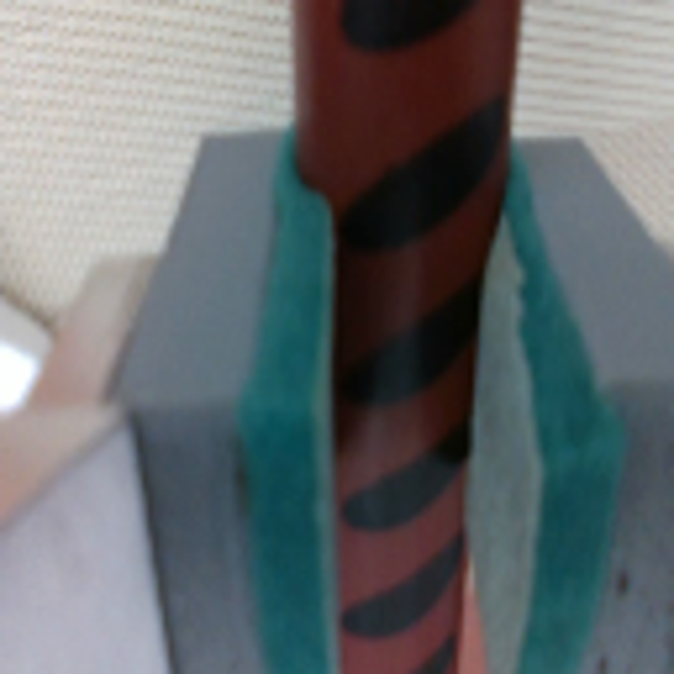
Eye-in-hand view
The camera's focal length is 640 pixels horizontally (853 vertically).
Question: Which has the larger depth value, point x=92, y=260 or point x=434, y=255?
Answer: point x=92, y=260

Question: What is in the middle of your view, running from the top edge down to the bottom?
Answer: It is a dark red cylindrical object with slanted black stripes.

Question: Next, the distance between point x=350, y=439 and the point at x=397, y=344. Measure in cm. A rough figure will do.
Answer: 1

Question: Range to point x=92, y=92, in cm? A rough figure will do.
Answer: 14

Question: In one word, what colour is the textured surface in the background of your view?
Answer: Cream

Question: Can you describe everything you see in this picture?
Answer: Your gripper's two grey jaws, lined with teal-green pads, are on either side of a dark red cylinder marked with slanted black stripes. Behind them is a cream-coloured surface with a fine woven or ribbed texture. The image is somewhat blurry, and there is a bright white patch at the left edge.

Question: Check: point x=313, y=28 nearer than 10 centimeters to camera?
Answer: yes

